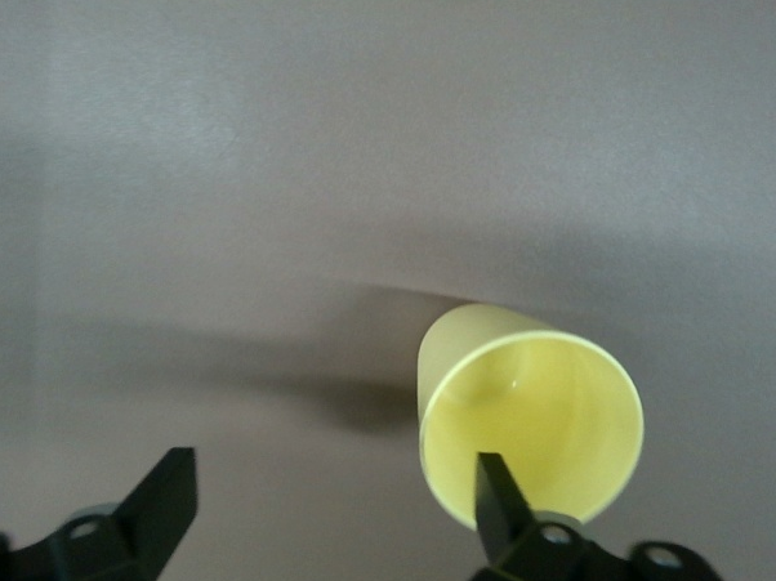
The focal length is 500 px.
what correction lines the end effector up with the yellow cup? horizontal and vertical
(in cm) Answer in JSON. Use signs: + is right and up.

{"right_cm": 8.0, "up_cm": 1.0}

Ignoring left-right and up-down, how far ahead of the fingers along the tool axis is the yellow cup in cm? Answer in JSON.

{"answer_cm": 7.6}

